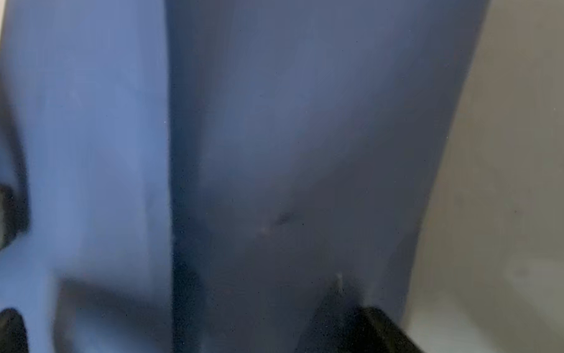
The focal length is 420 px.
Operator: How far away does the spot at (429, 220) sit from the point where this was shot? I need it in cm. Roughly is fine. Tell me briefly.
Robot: The camera is 13cm from the spot at (429, 220).
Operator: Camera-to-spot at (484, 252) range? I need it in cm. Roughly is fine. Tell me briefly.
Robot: 12cm, roughly.
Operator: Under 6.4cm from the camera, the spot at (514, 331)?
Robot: No.
